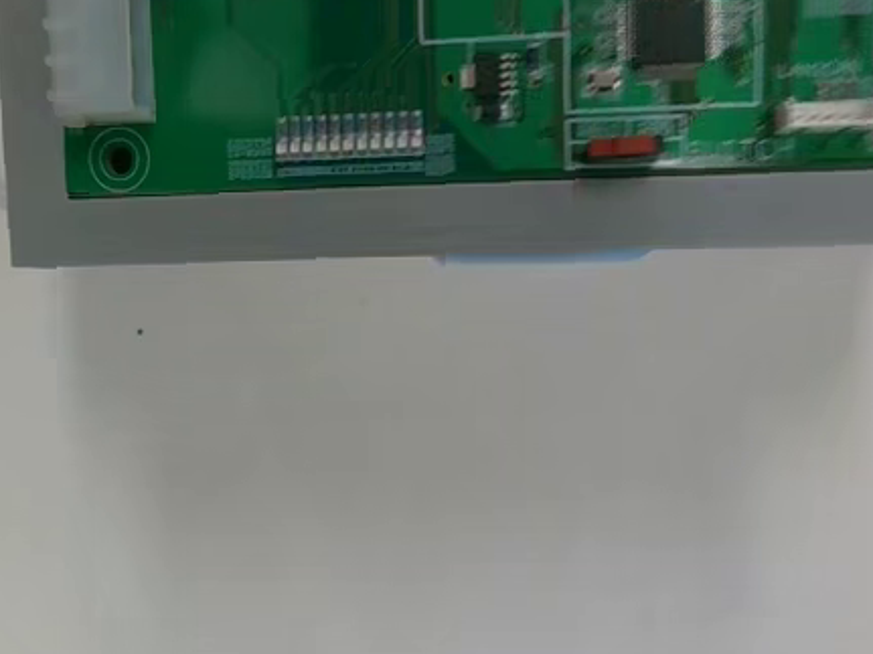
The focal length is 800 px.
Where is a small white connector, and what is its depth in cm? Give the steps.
Position in the image: (98, 15)
Edge pixels: (50, 36), (151, 30)
Size in pixels = sqrt((151 - 50)^2 + (36 - 30)^2) = 101 px
Physical size: about 1.4 cm
Distance from the camera = focal length * physical size / size in pixels = 800 * 1.4 / 101 = 11.1 cm
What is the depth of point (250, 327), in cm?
27.0
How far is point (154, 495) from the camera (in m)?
0.279
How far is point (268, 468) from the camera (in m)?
0.273
